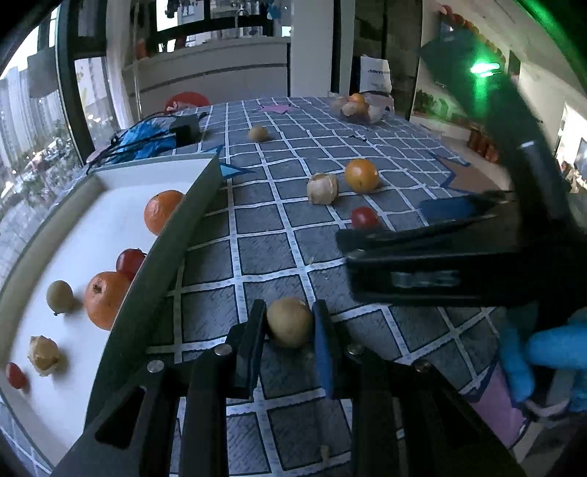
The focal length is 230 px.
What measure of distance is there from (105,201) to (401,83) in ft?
8.055

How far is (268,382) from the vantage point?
101 mm

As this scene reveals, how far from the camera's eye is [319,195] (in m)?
0.187

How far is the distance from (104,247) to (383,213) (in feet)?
0.849

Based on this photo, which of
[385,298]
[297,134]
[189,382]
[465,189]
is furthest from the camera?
[297,134]

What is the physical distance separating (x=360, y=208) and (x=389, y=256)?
0.305 feet

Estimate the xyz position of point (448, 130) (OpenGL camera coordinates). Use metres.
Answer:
(2.024, 1.514, -2.004)

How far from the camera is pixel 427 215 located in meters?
0.168

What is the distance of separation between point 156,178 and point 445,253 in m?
0.272

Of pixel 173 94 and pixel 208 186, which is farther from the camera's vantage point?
pixel 173 94

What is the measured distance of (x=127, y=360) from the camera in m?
0.087

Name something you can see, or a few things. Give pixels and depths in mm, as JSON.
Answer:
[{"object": "longan", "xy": [290, 322], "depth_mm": 102}, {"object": "tray", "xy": [161, 257], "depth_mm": 125}]

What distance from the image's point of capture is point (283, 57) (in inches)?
44.25

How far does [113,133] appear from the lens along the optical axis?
1.149 meters

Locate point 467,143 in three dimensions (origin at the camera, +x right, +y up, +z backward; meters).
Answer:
(2.525, 1.506, -2.152)

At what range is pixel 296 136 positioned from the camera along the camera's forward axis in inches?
12.44

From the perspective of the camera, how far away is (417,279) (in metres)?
0.076

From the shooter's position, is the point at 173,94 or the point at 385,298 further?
the point at 173,94
